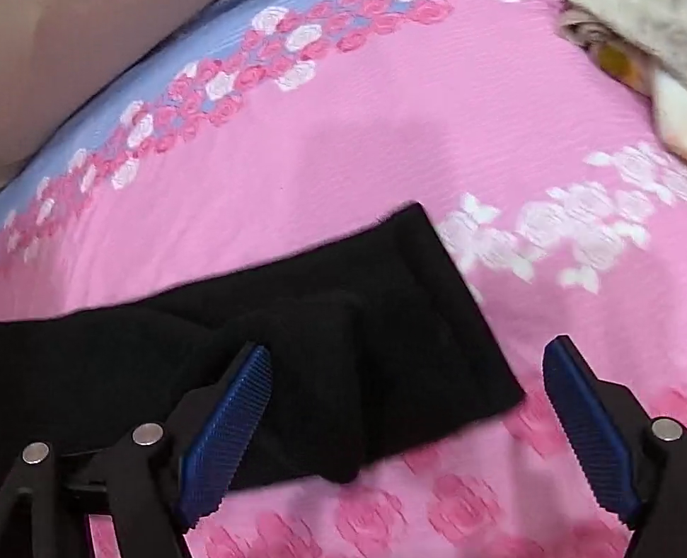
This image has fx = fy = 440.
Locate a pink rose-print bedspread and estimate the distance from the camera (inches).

[621, 331], 6.5 inches

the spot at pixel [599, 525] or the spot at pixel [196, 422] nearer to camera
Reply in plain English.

Looks like the spot at pixel [196, 422].

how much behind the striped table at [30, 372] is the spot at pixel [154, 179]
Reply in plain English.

I don't see the striped table anywhere in the frame.

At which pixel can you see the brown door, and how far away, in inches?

I don't see a brown door.

